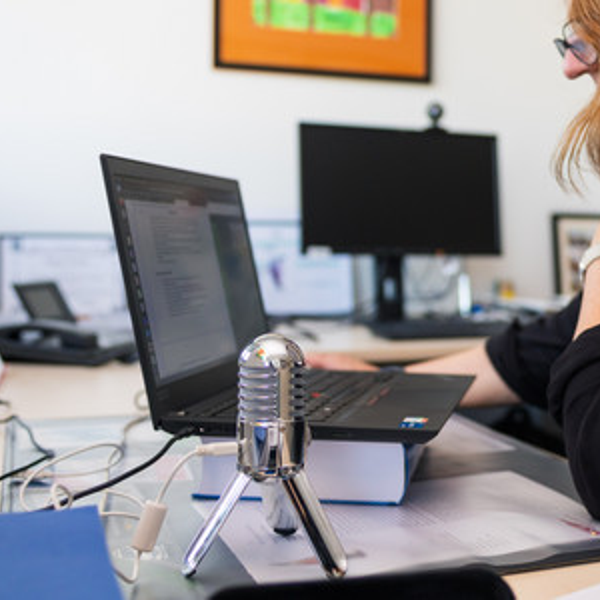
Work out how far the silver microphone is from the camera's viewpoint.
around 79.1cm
Give me the depth of the surface at (255, 465).
around 79.5cm
Out of the laptop keyboard at (333, 393) and the surface at (263, 439), which is closer in?
the surface at (263, 439)
Tell me if the book at (329, 471) is nearer to the camera than 40cm. (yes/no)
no
How far into the scene is the surface at (343, 471), counting from the camera?
around 95.8cm
Under 210cm from the camera, the surface at (597, 495)? (yes/no)
yes
